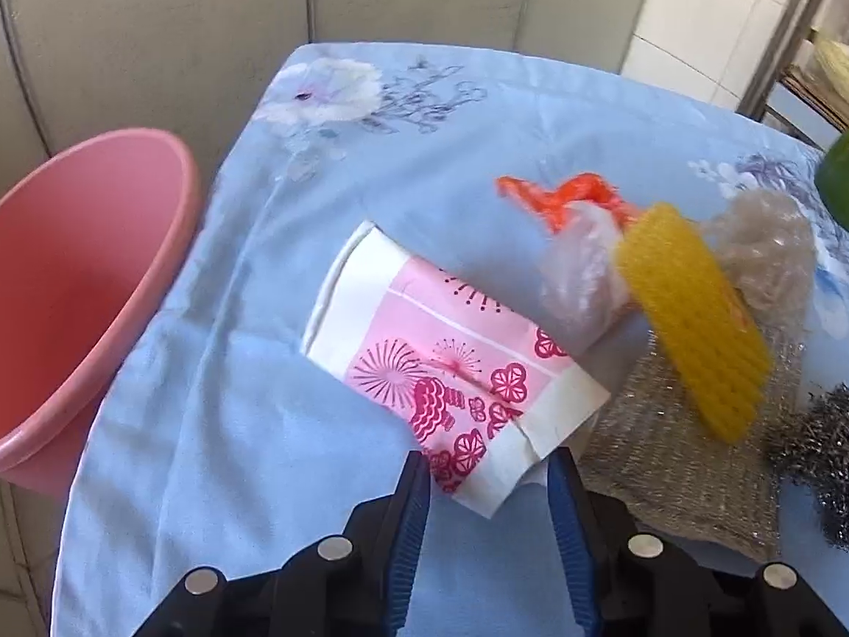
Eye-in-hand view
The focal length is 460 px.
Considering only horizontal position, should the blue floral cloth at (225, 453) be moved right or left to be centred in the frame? Right
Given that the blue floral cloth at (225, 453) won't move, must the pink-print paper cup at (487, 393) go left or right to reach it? Left
